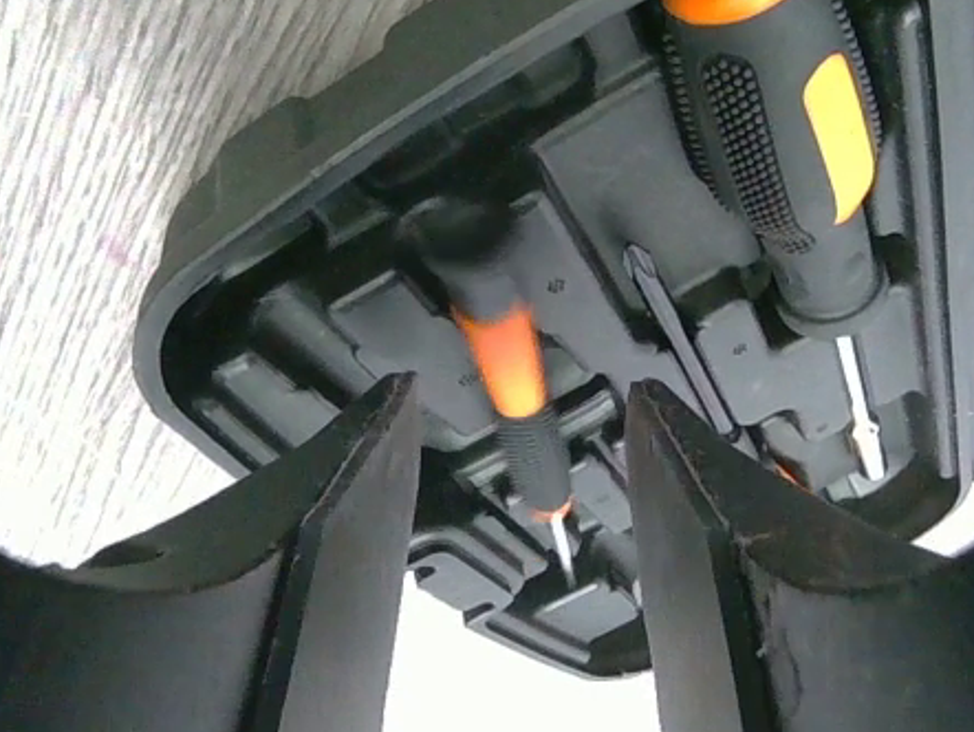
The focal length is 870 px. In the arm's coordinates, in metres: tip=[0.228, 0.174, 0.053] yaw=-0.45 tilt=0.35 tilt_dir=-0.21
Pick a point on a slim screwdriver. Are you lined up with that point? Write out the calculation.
Slim screwdriver: at (501, 353)
Spot straight below the gripper: (501, 345)
Offset right in the image: about 0.000 m
Offset up in the image: about -0.002 m
Image right, in the arm's axes = (cos(yaw), sin(yaw)) = (cos(-0.45), sin(-0.45)) = (0.900, -0.435)
Image up, in the arm's axes = (-sin(yaw), cos(yaw)) = (0.435, 0.900)
Move = offset right * image right + offset up * image up = 0.000 * (0.900, -0.435) + (-0.002) * (0.435, 0.900) = (-0.001, -0.002) m
Goal = tip + move = (0.228, 0.174) + (-0.001, -0.002) = (0.227, 0.172) m
Length of the move = sqrt((-0.001)^2 + (-0.002)^2) = 0.002 m
Lined up (within 0.02 m)? 0.002 < 0.02, so yes
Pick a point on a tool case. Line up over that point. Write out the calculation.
Tool case: at (258, 221)
Spot straight below the gripper: (501, 345)
Offset right in the image: about -0.034 m
Offset up in the image: about 0.041 m
Image right, in the arm's axes = (cos(yaw), sin(yaw)) = (cos(-0.45), sin(-0.45)) = (0.900, -0.435)
Image up, in the arm's axes = (-sin(yaw), cos(yaw)) = (0.435, 0.900)
Move = offset right * image right + offset up * image up = -0.034 * (0.900, -0.435) + 0.041 * (0.435, 0.900) = (-0.013, 0.052) m
Goal = tip + move = (0.228, 0.174) + (-0.013, 0.052) = (0.215, 0.226) m
Length of the move = sqrt((-0.013)^2 + 0.052^2) = 0.054 m
Lined up before the move (within 0.02 m)? 0.054 >= 0.02, so no
